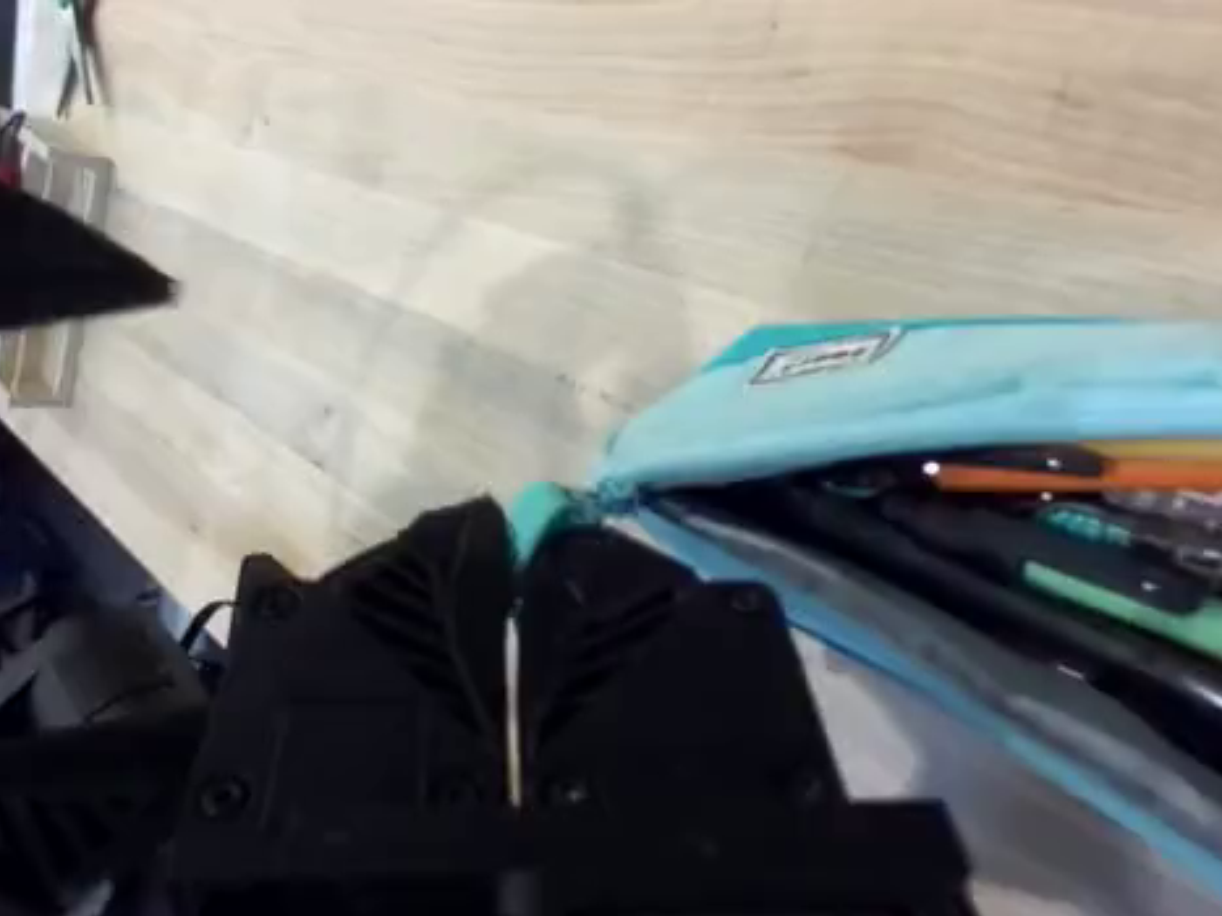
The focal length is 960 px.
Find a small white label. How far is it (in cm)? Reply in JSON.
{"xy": [838, 354], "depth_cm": 22.1}
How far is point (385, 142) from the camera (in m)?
0.428
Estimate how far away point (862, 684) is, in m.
0.275
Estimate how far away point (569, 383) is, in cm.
35.3
